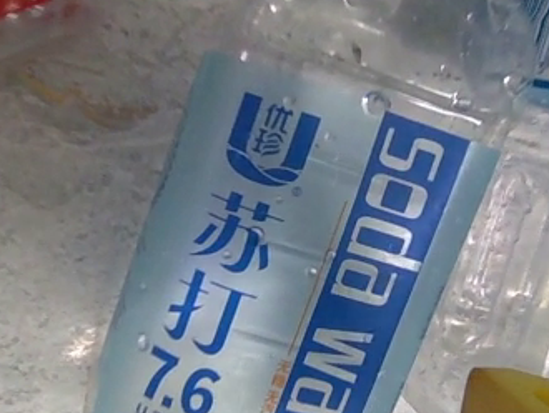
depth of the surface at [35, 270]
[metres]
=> Around 0.160 m.
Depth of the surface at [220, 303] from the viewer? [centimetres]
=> It's roughly 11.1 cm from the lens.
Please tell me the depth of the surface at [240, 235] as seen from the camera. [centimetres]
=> The camera is 10.9 cm from the surface at [240, 235].
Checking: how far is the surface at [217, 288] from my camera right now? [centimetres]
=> It's about 11.0 cm away.
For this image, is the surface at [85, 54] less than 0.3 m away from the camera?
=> Yes
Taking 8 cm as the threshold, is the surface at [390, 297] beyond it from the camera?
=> Yes
